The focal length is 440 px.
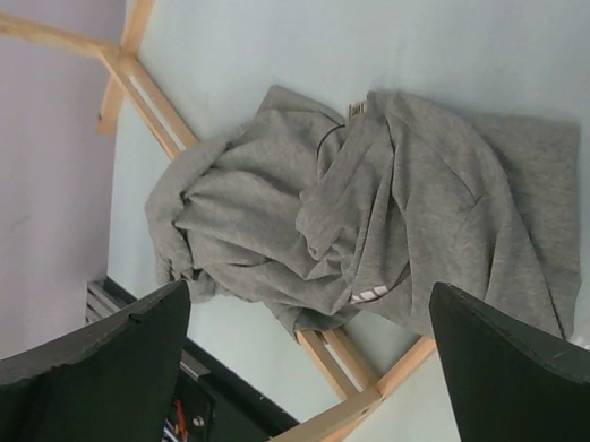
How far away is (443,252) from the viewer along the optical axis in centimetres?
29.4

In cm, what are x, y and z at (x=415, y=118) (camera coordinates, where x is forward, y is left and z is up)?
(33.9, -9.2, 7.9)

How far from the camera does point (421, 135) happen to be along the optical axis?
0.33 meters

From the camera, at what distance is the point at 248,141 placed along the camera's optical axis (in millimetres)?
439

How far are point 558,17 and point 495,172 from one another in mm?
110

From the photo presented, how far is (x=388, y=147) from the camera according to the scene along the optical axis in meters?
0.34

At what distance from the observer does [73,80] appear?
0.72 metres

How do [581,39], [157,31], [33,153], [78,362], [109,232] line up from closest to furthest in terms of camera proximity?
1. [78,362]
2. [581,39]
3. [157,31]
4. [33,153]
5. [109,232]

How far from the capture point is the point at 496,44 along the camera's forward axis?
1.027 feet

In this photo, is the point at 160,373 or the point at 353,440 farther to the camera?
the point at 353,440

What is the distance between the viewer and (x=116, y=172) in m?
0.74

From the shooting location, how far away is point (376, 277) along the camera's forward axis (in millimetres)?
328

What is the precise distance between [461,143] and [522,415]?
0.810ft

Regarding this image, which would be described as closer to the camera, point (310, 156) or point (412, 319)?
point (412, 319)

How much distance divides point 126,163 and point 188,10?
259 mm

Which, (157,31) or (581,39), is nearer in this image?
(581,39)

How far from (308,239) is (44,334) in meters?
0.67

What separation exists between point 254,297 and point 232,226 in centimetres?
7.0

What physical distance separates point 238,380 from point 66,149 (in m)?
0.48

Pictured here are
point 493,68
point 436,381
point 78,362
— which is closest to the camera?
point 78,362

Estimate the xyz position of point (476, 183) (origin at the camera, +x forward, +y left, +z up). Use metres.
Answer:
(0.289, -0.120, 0.025)

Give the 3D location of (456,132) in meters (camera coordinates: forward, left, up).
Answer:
(0.307, -0.113, 0.062)

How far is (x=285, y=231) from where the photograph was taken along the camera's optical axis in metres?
0.39
